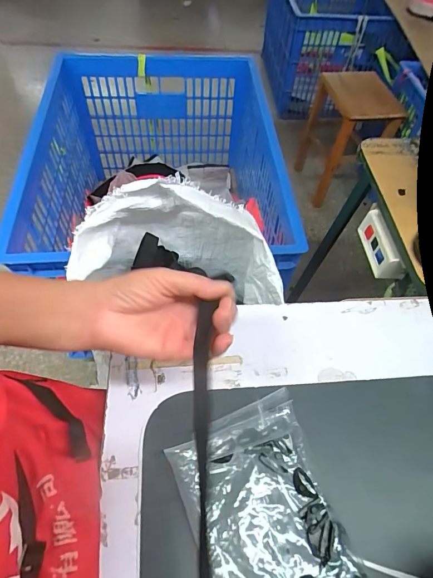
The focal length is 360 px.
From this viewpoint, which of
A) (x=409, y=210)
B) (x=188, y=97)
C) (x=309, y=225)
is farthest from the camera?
(x=309, y=225)

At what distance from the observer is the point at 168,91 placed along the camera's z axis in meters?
1.189

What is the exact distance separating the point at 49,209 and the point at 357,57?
5.372ft

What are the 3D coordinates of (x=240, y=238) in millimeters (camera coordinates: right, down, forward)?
(42, -88, 630)

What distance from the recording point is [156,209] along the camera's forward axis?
0.616 m

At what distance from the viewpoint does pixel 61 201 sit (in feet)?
3.386

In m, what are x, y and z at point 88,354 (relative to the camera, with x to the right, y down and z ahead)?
(-0.370, 0.190, 1.049)

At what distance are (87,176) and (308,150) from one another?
3.129ft

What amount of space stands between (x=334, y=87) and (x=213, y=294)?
1404mm

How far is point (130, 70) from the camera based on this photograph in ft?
3.675

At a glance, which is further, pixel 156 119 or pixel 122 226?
pixel 156 119

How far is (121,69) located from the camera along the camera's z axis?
111.0 cm

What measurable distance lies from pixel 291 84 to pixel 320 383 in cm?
189.6

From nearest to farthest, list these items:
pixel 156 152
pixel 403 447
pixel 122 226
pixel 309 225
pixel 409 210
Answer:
pixel 403 447 < pixel 409 210 < pixel 122 226 < pixel 156 152 < pixel 309 225

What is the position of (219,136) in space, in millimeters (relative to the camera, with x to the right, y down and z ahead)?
(9, -567, 1352)

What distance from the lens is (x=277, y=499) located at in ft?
1.156

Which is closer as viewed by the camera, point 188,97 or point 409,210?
point 409,210

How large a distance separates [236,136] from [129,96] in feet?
1.358

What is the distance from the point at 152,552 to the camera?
326 millimetres

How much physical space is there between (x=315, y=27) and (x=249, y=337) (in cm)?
185.3

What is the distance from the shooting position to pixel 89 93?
1146 millimetres

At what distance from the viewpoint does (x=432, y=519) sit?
358 millimetres

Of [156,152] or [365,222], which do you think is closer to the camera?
[365,222]
